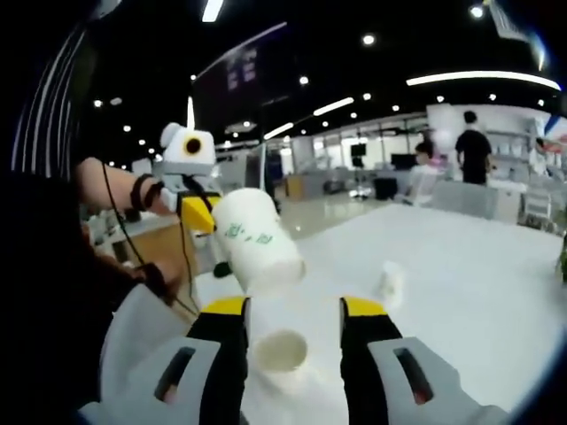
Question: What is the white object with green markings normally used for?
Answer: Holding drinks

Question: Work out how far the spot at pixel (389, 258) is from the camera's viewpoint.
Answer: 0.51 m

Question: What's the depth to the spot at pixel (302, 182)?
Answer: 5.45 m

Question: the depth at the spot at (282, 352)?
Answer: 0.17 m

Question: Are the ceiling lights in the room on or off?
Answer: The ceiling lights are on.

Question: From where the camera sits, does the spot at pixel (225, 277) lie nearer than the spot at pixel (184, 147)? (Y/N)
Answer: N

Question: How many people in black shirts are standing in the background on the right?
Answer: One

